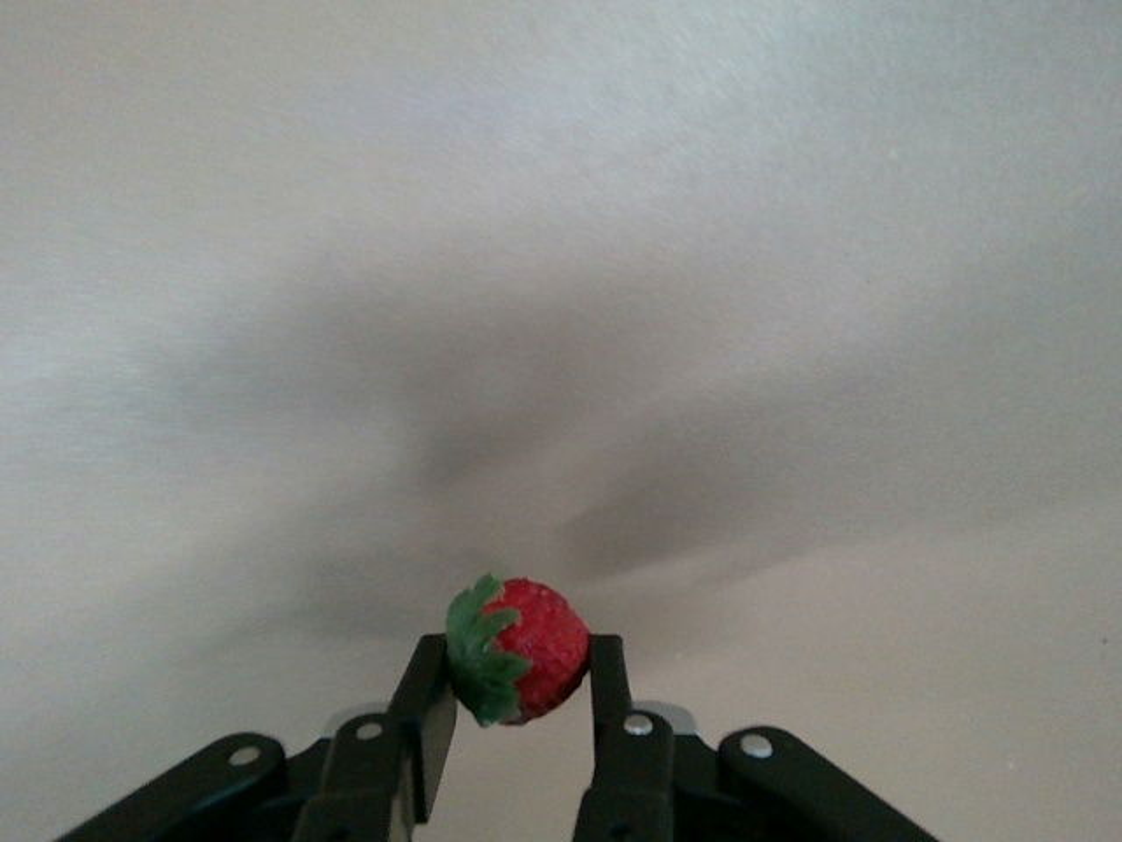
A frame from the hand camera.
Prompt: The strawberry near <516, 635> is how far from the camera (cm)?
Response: 14.2 cm

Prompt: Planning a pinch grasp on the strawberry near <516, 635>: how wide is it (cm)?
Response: 3.0 cm

